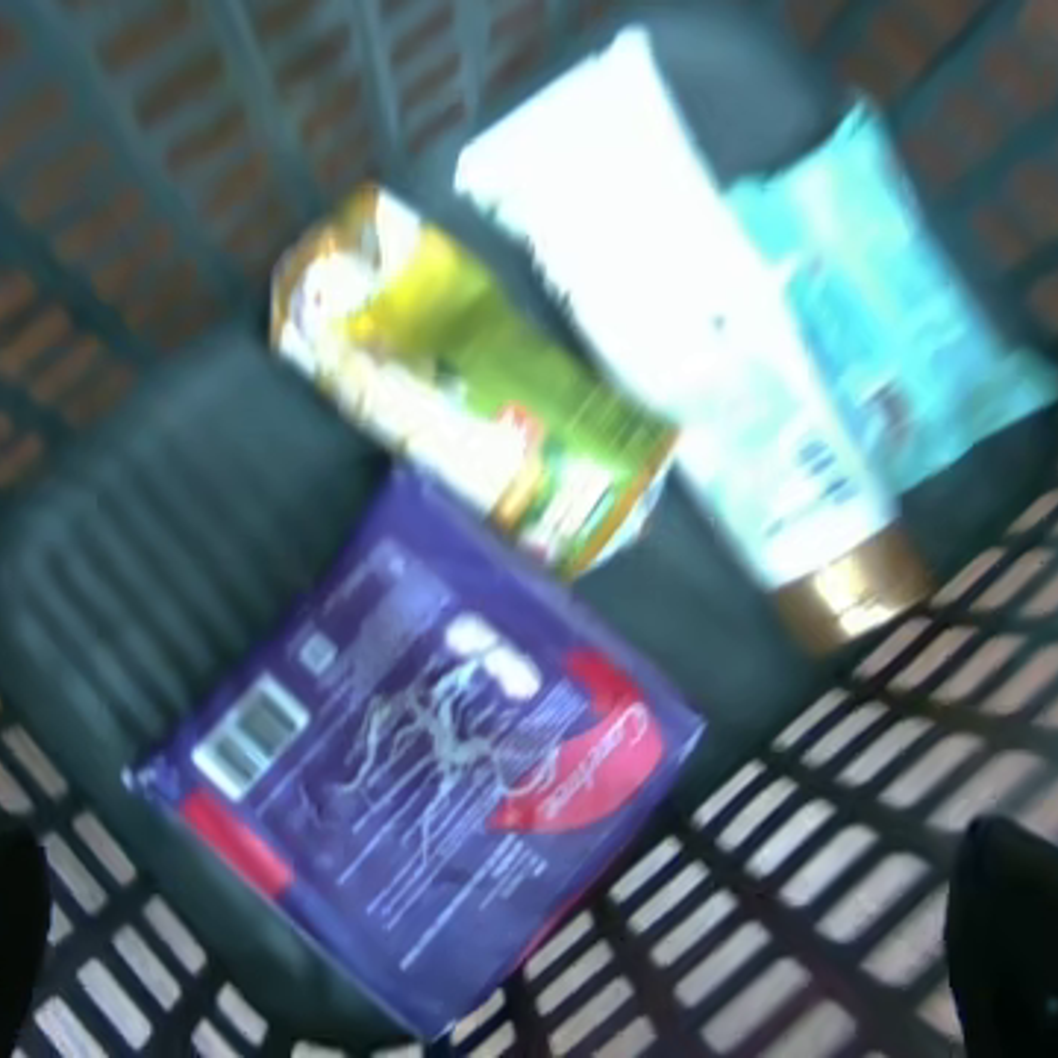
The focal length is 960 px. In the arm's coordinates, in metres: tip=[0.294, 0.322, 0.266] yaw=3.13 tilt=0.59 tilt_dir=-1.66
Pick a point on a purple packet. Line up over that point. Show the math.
Purple packet: at (424, 765)
Going straight down, the gripper lands at: (445, 733)
Error right in the picture ≈ -0.006 m
Error up in the picture ≈ -0.008 m
Picture right, in the arm's axes = (cos(yaw), sin(yaw)) = (cos(3.13), sin(3.13)) = (-1.000, 0.012)
Picture up, in the arm's axes = (-sin(yaw), cos(yaw)) = (-0.012, -1.000)
Move = error right · picture right + error up · picture up = -0.006 · (-1.000, 0.012) + (-0.008) · (-0.012, -1.000) = (0.006, 0.008) m
Target = tip + move = (0.294, 0.322) + (0.006, 0.008) = (0.300, 0.330) m
Distance to move = √(0.006² + 0.008²) = 0.010 m
Lined up before the move (within 0.02 m)? 0.010 < 0.02, so yes
